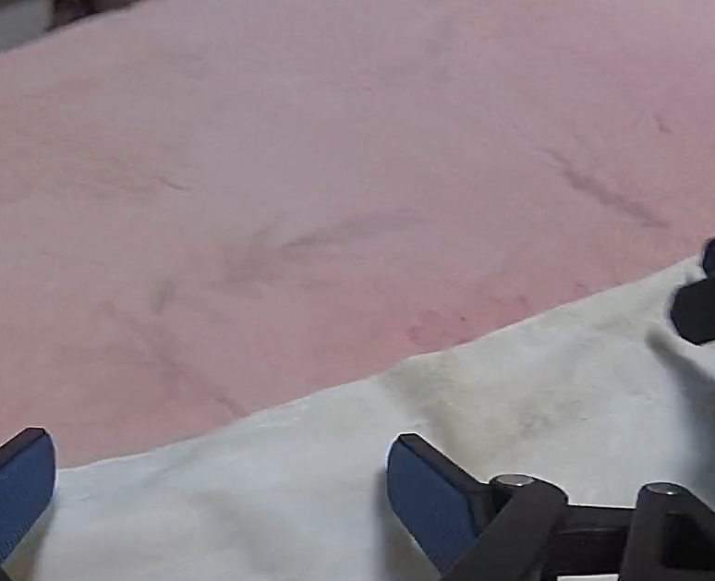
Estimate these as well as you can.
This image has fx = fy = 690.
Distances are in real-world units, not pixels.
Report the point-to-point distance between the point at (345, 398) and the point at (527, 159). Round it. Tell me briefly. That's roughly 6 inches.
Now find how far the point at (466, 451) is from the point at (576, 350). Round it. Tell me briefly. Around 2 inches, point to point.
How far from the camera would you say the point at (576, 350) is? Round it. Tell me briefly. It's roughly 8 inches from the lens.
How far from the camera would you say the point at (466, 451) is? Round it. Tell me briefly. 7 inches, roughly.
